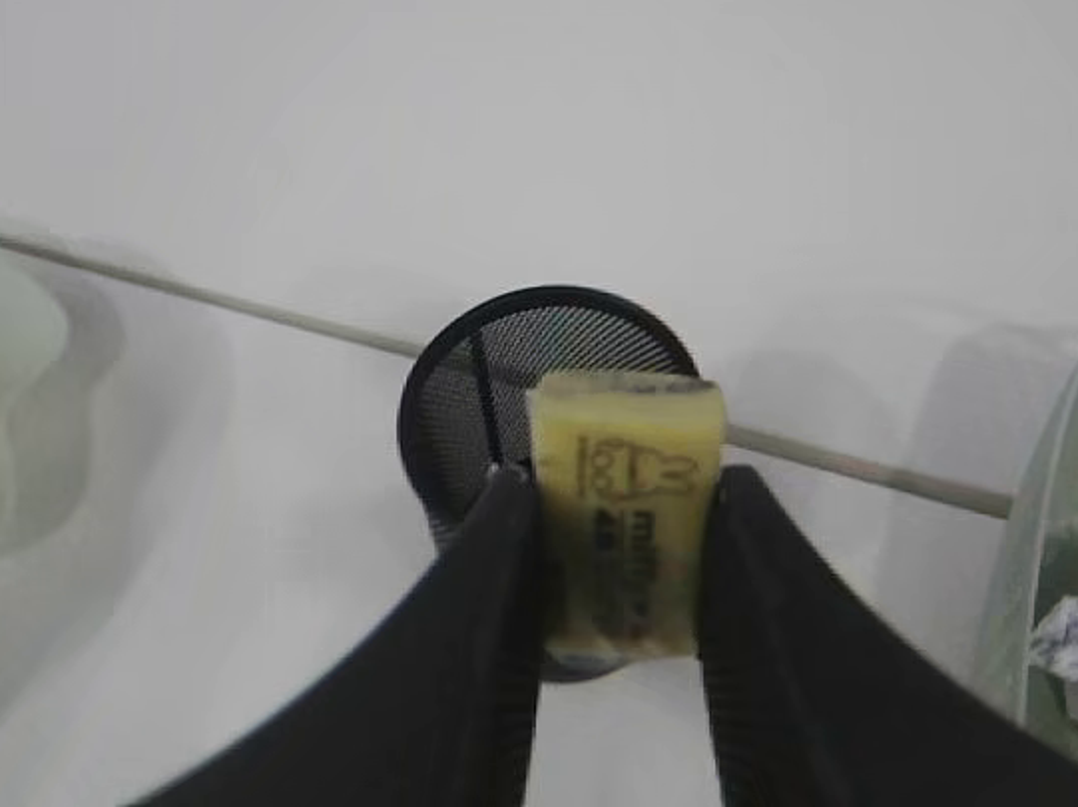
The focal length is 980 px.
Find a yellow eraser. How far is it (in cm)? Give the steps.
Location: (624, 497)
Edges: (626, 371), (626, 664)
Apparent size = 664 - 371 = 293 px
True size ≈ 3.5 cm
Distance from the camera = focal length · true size / apparent size = 980 · 3.5 / 293 = 11.7 cm
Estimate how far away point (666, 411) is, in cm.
10.7
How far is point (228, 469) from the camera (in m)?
0.365
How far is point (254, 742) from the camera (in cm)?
6.7
